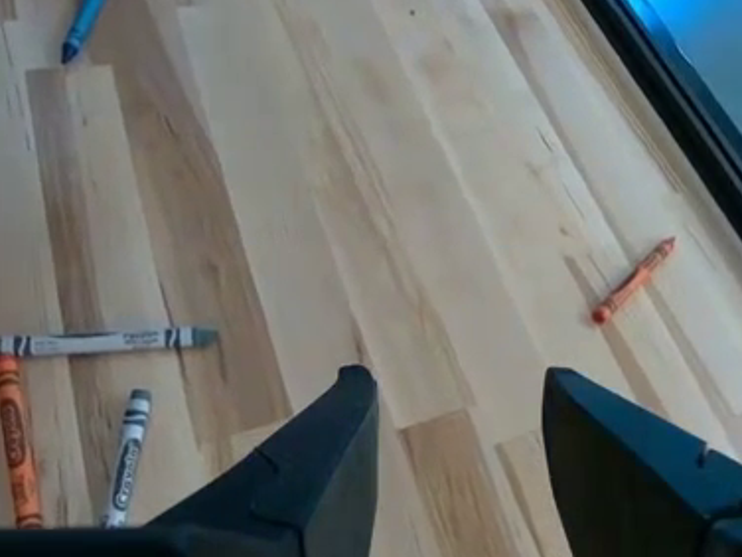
Q: Viewing this photo on a small screen that starts at the top and scrolls down, which of the grey crayon seen at [186, 336] or the blue crayon seen at [89, 10] comes into view first?
A: the blue crayon
Q: If someone behind the camera can't find the reddish-orange crayon seen at [650, 263], should I say check to the left or right of the grey crayon seen at [186, 336]?
A: right
Q: If this photo were flipped vertically, which side would the reddish-orange crayon seen at [650, 263] be on, left or right?
A: right
Q: Which side edge of the image, right or left, would the grey crayon seen at [186, 336] reach first if pushed sideways along the shortest route out?
A: left
Q: Measuring in pixels up from the bottom edge of the photo, is the grey crayon seen at [186, 336] at a greater height than the blue crayon seen at [89, 10]?
A: no
